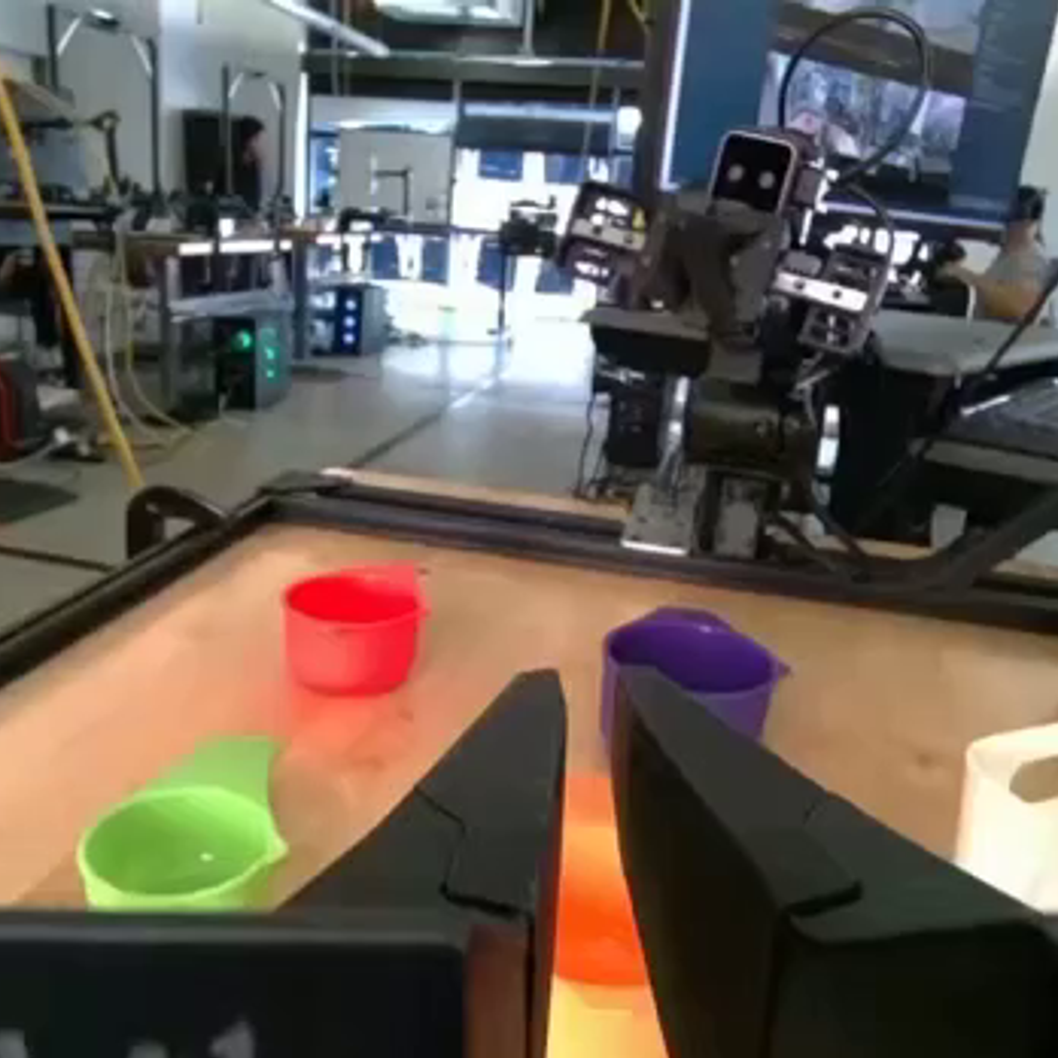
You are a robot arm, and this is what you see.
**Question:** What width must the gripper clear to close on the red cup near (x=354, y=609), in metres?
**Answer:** around 0.069 metres

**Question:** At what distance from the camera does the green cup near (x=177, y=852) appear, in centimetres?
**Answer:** around 37.1 centimetres

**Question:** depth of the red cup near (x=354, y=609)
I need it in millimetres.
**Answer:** around 560 millimetres

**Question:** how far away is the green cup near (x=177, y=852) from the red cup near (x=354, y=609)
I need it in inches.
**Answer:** around 8.3 inches

